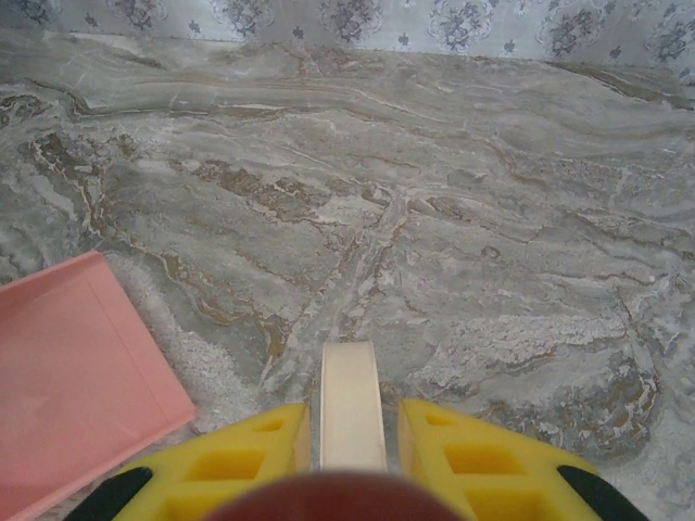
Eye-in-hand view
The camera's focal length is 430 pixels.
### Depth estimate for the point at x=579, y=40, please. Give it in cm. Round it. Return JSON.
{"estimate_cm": 45}

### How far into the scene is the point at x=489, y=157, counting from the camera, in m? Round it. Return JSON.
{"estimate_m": 0.39}

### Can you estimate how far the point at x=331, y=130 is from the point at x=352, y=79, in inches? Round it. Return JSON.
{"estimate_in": 3}

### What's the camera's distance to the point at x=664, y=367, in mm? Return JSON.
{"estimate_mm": 287}

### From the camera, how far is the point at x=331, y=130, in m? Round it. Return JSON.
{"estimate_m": 0.40}

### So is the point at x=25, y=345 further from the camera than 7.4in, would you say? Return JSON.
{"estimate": true}

